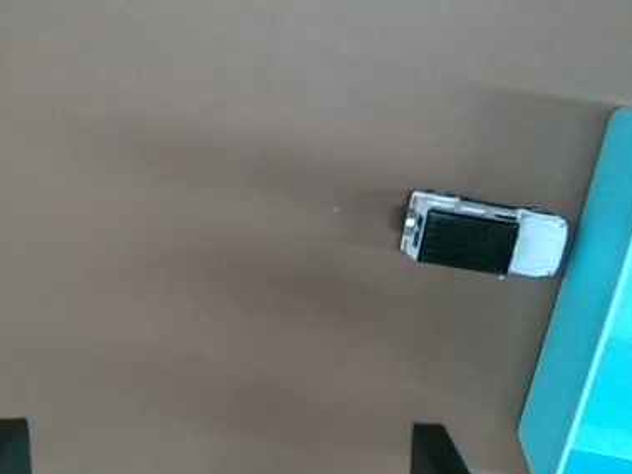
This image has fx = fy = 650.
* **camera depth of the white jeep toy at 485,237:** 490 millimeters.
* **the cyan bin at 602,285 camera depth:** 472 millimeters.
